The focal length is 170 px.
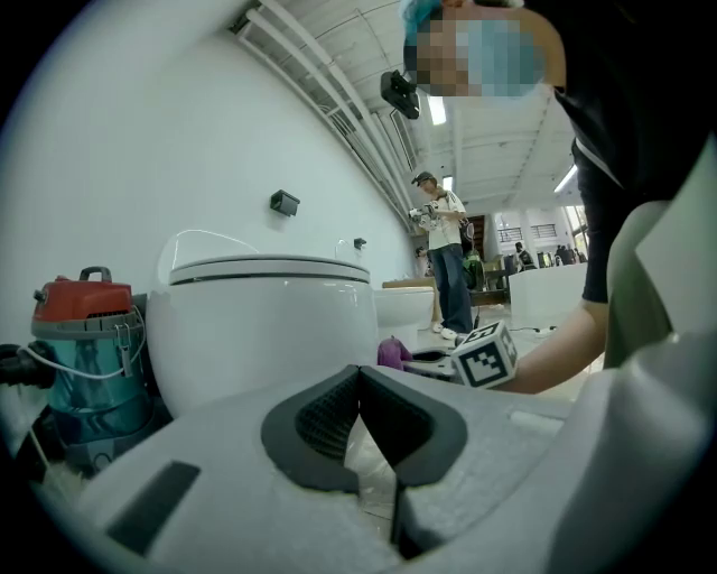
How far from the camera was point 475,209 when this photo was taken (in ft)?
14.534

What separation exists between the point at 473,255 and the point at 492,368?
5.306 ft

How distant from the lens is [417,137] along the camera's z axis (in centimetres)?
223.7

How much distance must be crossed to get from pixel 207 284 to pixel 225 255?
46.2cm

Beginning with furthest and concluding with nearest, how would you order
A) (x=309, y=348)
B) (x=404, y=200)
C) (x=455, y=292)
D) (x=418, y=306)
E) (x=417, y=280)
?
(x=404, y=200) → (x=417, y=280) → (x=455, y=292) → (x=418, y=306) → (x=309, y=348)

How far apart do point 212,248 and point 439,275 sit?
1.694 metres

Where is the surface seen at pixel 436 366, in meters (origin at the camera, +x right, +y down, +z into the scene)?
(0.126, 0.134, 0.248)

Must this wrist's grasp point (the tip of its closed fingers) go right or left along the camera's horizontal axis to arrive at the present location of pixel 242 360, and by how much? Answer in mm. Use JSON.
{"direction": "left", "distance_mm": 125}

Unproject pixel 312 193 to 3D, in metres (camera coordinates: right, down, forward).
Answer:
(-0.433, -0.827, 1.388)

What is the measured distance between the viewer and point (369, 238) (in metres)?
2.464

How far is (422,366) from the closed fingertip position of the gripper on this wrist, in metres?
0.197

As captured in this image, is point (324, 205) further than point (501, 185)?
No

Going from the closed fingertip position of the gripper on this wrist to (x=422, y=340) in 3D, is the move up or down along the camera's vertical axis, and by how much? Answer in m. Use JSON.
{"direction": "down", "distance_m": 0.457}

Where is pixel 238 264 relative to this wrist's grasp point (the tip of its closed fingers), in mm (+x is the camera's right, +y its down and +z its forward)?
(-131, -74, 39)

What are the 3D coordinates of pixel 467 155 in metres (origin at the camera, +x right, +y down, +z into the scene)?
(2.137, -2.571, 2.512)

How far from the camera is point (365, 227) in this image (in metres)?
2.389

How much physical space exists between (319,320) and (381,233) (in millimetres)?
2991

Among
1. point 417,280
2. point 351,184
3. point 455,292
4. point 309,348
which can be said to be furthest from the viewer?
point 417,280

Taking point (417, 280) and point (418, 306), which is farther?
point (417, 280)

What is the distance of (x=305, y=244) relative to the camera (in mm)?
1281

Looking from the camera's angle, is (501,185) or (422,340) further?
(501,185)

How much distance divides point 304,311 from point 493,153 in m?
4.337

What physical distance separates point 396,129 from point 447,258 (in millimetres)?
2051

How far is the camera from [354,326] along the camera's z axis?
0.707 feet

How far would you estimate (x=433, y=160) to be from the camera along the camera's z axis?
277.1 centimetres

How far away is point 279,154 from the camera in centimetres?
105.2

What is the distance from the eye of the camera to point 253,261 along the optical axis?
0.501ft
